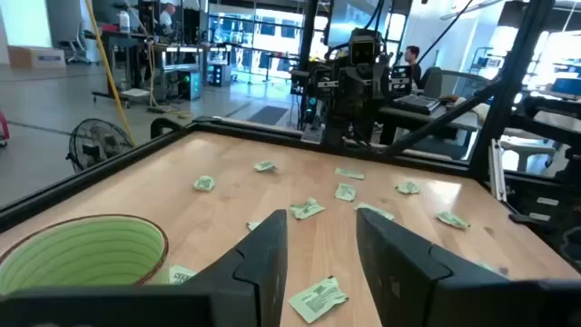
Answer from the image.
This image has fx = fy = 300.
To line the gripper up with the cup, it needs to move fifteen centimetres left.
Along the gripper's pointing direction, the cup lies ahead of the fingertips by eight centimetres.
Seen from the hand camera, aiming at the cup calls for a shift down.
